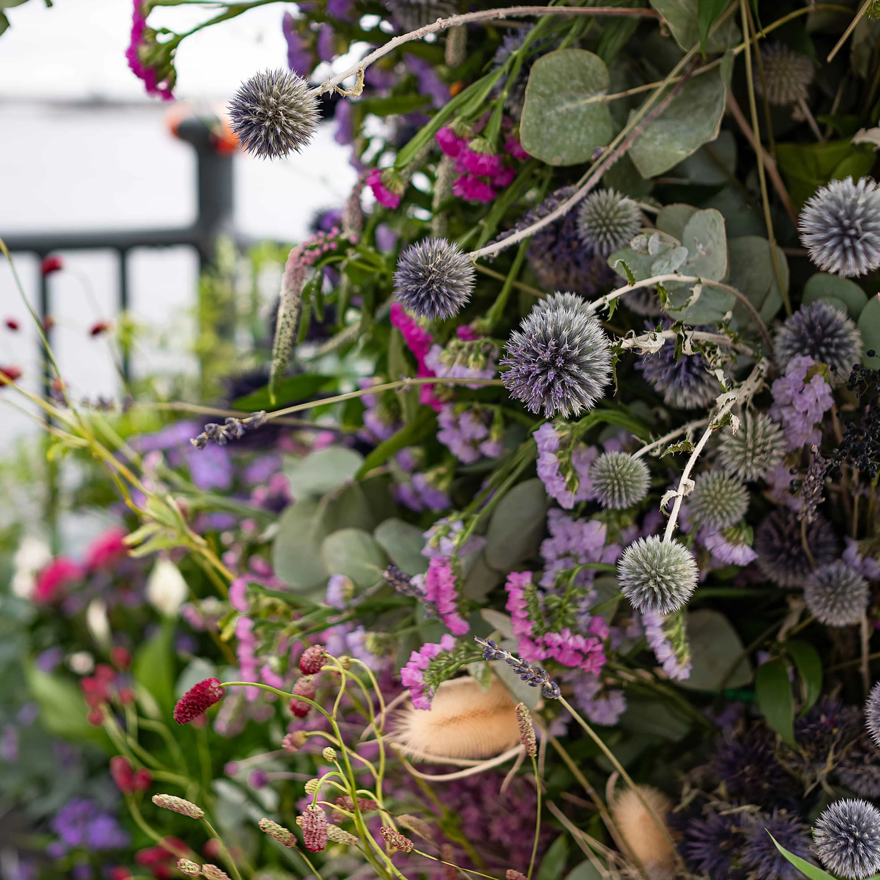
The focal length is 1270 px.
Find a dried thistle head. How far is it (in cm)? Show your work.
Location: (460, 722)
Edges: (393, 735), (516, 712)
Size in the image = sqrt((516 - 393)**2 + (735 - 712)**2) = 125 px
True size ~ 5.4 cm
Depth = focal length * true size / size in the image = 1270 * 5.4 / 125 = 54.9 cm
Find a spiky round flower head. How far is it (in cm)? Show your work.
Location: (558, 357)
Edges: (547, 417), (569, 293)
Size in the image = sqrt((569 - 547)**2 + (417 - 293)**2) = 126 px
True size ~ 4.4 cm
Depth = focal length * true size / size in the image = 1270 * 4.4 / 126 = 44.3 cm
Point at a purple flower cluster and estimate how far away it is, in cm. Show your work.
Location: (801, 403)
Edges: (799, 448), (802, 357)
Size in the image = sqrt((802 - 799)**2 + (448 - 357)**2) = 91 px
True size ~ 3.6 cm
Depth = focal length * true size / size in the image = 1270 * 3.6 / 91 = 50.2 cm
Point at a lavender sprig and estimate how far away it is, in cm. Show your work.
Location: (521, 668)
Edges: (474, 636), (561, 694)
Size in the image = sqrt((561 - 474)**2 + (694 - 636)**2) = 105 px
True size ~ 3.9 cm
Depth = focal length * true size / size in the image = 1270 * 3.9 / 105 = 47.2 cm
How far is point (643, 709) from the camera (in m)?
0.607
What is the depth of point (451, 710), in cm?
54.7
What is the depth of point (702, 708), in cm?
61.7
